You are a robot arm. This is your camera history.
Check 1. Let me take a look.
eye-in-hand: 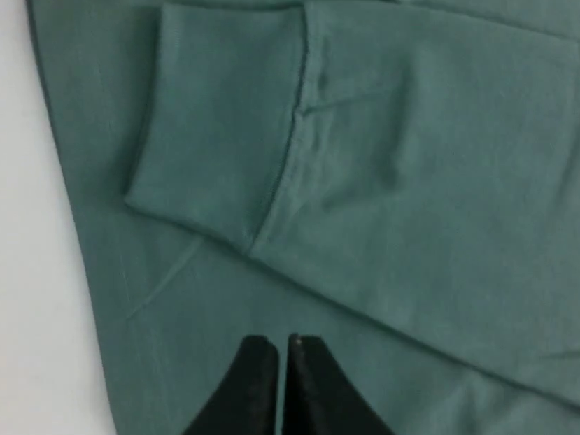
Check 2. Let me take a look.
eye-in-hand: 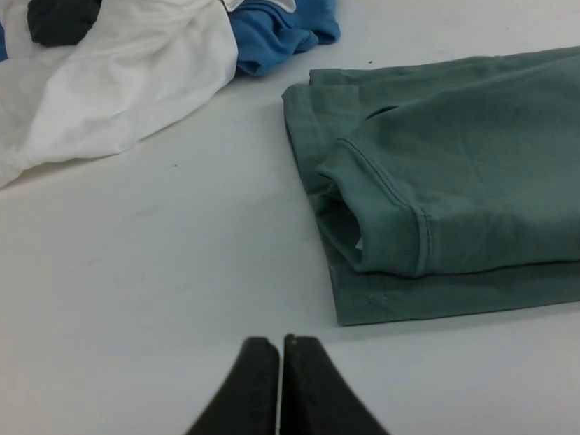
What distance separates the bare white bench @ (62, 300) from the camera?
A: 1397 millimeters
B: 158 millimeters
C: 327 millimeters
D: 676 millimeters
C: 327 millimeters
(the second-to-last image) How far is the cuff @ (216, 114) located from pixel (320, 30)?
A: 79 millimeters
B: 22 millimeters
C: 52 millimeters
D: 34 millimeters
C: 52 millimeters
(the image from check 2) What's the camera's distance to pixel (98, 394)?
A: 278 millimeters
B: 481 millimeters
A: 278 millimeters
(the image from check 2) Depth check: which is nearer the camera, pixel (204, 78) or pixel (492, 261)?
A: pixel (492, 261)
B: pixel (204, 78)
A: pixel (492, 261)
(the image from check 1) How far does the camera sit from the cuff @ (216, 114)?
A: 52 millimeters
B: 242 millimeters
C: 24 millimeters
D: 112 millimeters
B: 242 millimeters
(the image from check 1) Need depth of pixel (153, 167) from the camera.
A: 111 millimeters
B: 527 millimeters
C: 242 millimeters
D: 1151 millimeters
C: 242 millimeters
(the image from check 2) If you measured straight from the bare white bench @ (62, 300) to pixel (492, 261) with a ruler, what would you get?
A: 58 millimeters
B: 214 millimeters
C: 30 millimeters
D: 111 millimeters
B: 214 millimeters
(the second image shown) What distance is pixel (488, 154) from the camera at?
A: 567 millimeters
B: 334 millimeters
B: 334 millimeters
